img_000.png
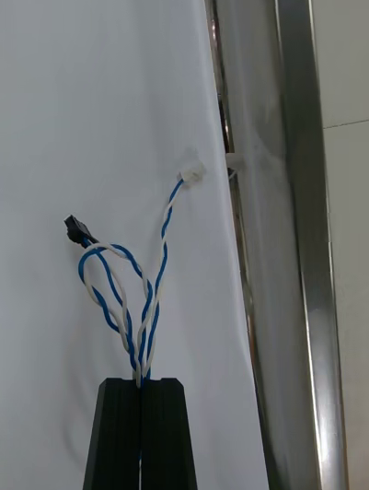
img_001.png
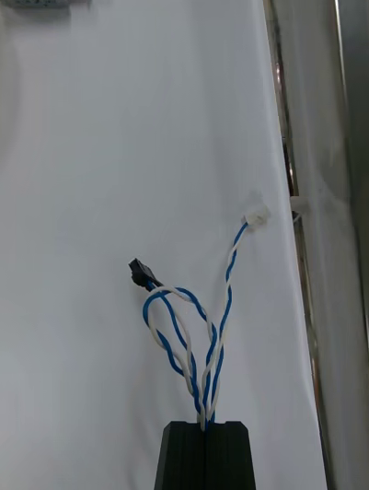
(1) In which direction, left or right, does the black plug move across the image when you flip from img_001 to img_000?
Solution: Left
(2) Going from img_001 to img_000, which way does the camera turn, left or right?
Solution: Right
